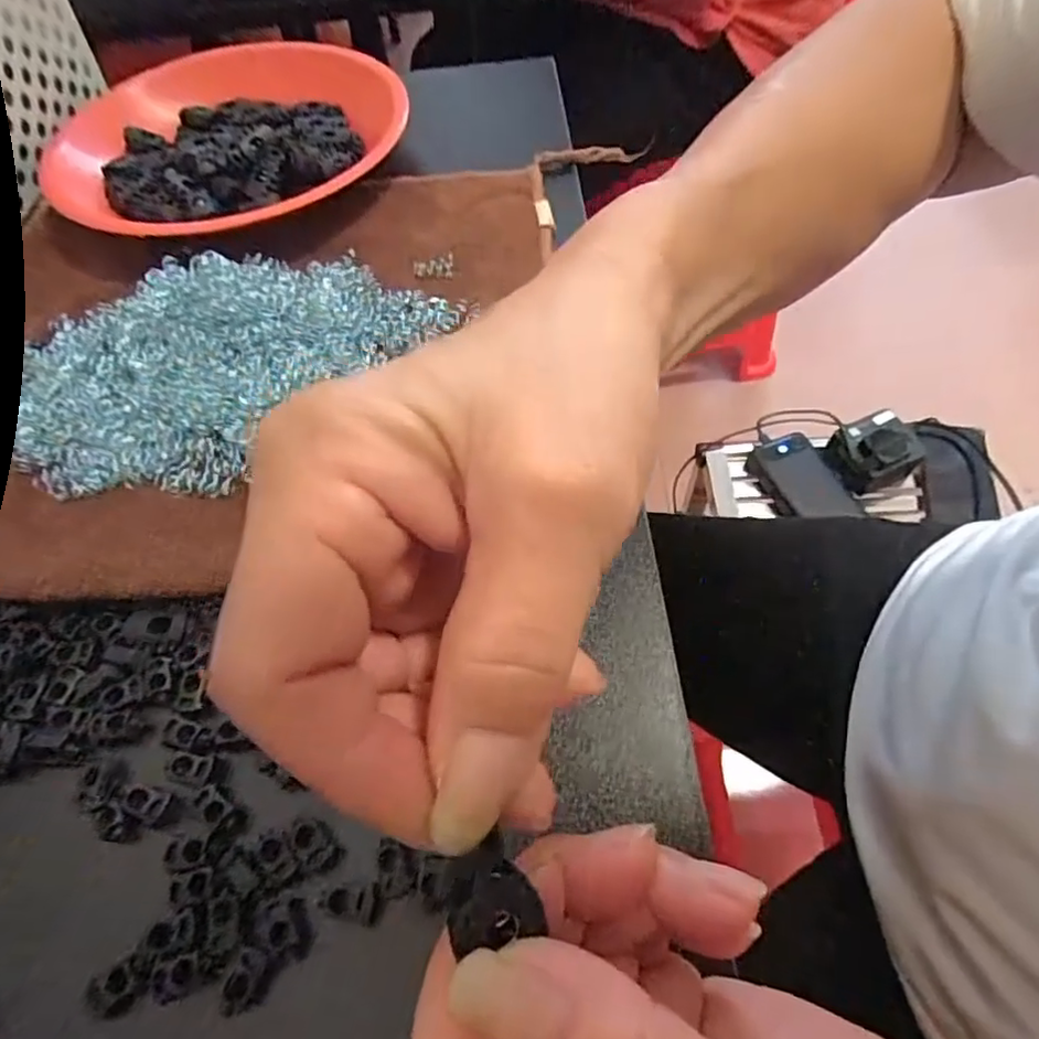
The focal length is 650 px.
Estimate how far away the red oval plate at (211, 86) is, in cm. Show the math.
Edge pixels: (39, 186), (408, 93)
Actual size ~ 20.9 cm
Apparent size = sqrt((408 - 39)**2 + (186 - 93)**2) = 381 px
Depth = focal length * actual size / apparent size = 650 * 20.9 / 381 = 35.7 cm
